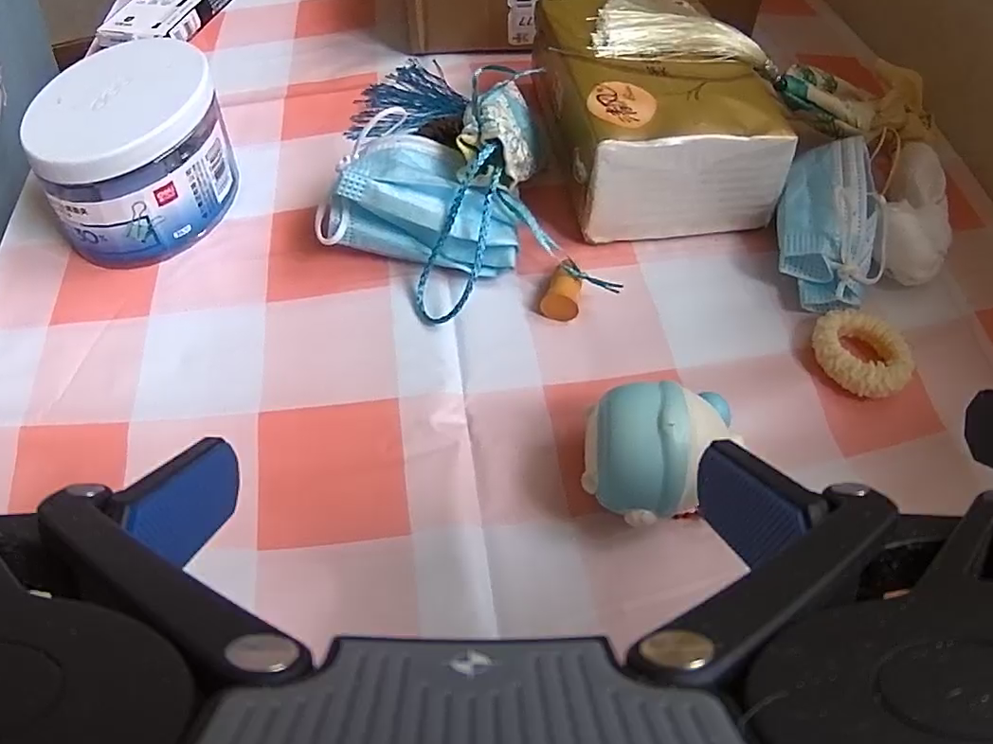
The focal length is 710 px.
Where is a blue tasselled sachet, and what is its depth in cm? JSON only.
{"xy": [502, 126], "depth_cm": 29.3}
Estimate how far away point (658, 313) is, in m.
0.292
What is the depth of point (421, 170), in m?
0.292
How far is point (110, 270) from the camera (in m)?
0.314
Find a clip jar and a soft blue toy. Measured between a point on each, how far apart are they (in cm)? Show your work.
Clip jar: at (128, 154), depth: about 27.0 cm
Soft blue toy: at (654, 457), depth: about 20.6 cm
Difference across the image: about 22.7 cm
Depth difference = 27.0 - 20.6 = 6.4 cm
Straight-line distance = sqrt(difference across the image^2 + depth difference^2) = sqrt(22.7^2 + 6.4^2) = 23.6 cm
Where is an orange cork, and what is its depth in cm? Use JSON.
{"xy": [559, 296], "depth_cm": 28.3}
